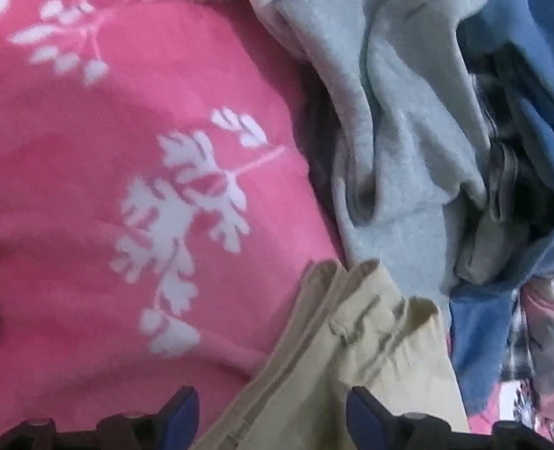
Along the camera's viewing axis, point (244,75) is 27.2 centimetres out.
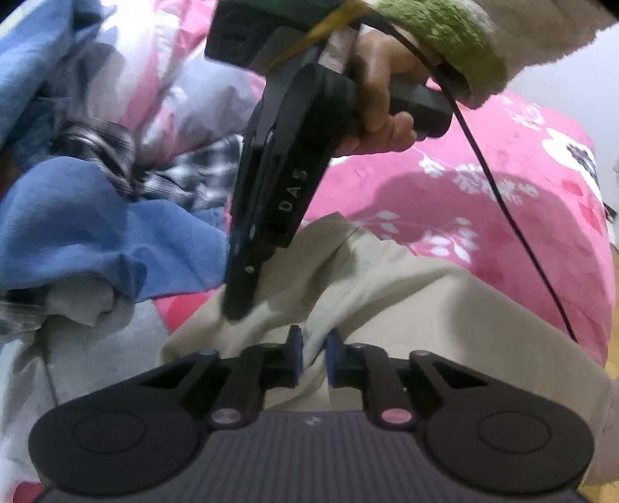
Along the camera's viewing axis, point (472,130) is 39.5 centimetres out.
